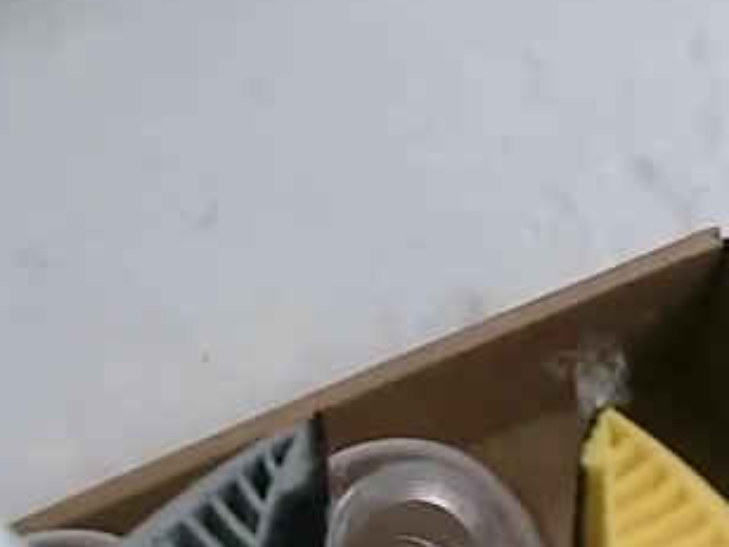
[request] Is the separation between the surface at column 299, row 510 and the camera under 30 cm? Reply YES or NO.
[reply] YES.
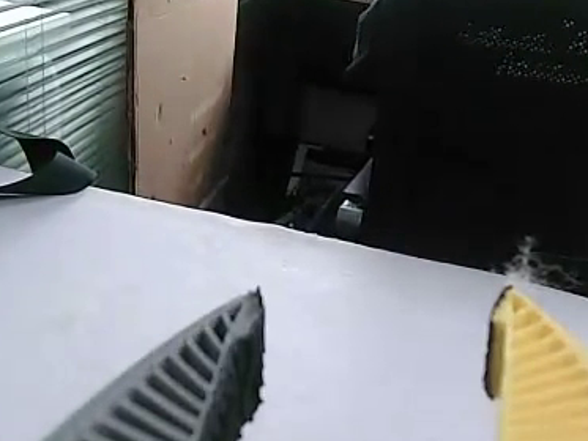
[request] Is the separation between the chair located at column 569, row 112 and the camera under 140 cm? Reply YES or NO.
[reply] YES.
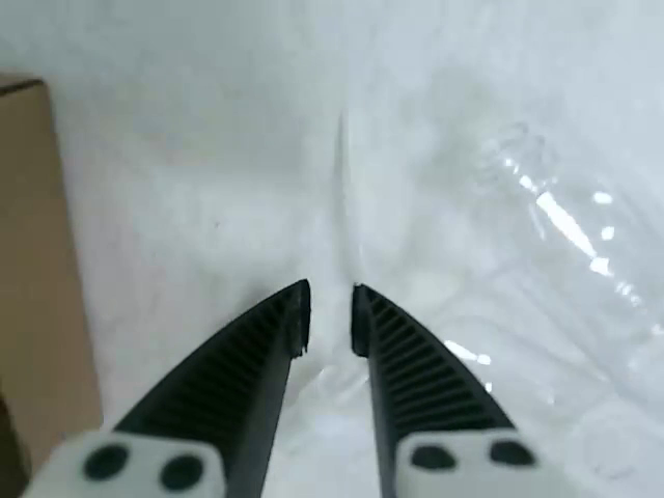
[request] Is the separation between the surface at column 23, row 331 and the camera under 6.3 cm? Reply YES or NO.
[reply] NO.
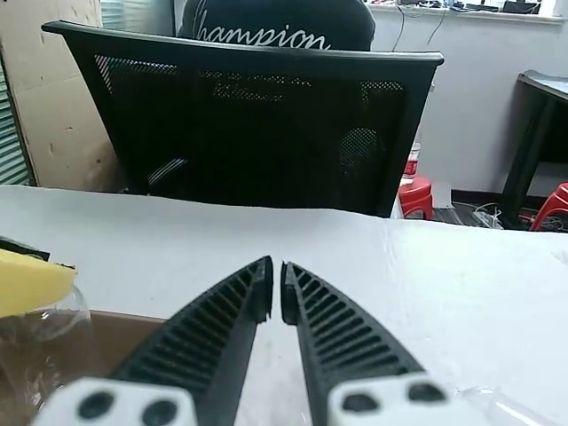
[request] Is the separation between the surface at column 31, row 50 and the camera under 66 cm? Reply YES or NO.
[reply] NO.
